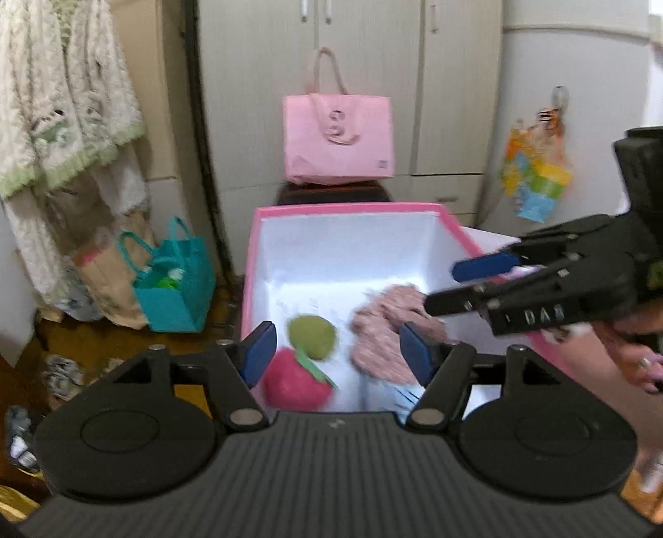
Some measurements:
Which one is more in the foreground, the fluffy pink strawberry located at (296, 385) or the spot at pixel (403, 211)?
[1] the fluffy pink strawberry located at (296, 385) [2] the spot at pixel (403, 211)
1
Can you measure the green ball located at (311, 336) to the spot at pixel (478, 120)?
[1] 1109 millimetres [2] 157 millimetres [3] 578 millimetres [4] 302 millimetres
1
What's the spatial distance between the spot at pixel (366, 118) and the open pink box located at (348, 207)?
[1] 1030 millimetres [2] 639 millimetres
2
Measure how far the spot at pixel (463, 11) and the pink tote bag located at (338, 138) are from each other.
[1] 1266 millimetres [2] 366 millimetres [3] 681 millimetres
3
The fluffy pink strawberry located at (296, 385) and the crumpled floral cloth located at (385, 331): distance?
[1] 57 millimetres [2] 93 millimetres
2
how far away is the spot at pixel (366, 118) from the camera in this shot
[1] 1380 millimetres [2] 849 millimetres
2
